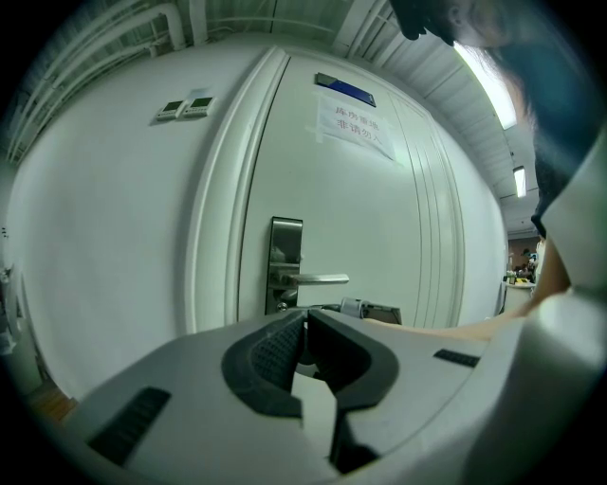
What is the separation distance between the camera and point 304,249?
32.4 centimetres

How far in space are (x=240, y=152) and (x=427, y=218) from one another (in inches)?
26.23

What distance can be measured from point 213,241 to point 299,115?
435 millimetres

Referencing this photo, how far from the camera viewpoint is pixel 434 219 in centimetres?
47.1

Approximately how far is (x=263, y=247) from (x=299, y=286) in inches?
4.65

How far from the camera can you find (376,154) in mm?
410

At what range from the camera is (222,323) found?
25.8 centimetres

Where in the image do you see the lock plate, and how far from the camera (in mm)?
(285, 256), 303 mm

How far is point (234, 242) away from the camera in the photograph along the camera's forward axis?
28.7 centimetres

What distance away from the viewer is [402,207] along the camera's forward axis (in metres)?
0.417

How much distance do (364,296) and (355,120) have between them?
587 millimetres

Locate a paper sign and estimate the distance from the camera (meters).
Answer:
(353,127), 0.399 meters

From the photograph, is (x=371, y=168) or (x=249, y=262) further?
(x=371, y=168)

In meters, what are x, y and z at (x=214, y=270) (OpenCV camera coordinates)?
(-0.181, 0.059, 0.261)

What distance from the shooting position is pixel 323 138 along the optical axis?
0.365 meters

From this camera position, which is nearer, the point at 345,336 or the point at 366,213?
the point at 345,336

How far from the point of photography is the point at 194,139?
0.910 ft

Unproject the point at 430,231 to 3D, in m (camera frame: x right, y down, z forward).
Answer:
(0.493, -0.039, 0.453)

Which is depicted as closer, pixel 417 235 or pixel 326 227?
pixel 326 227
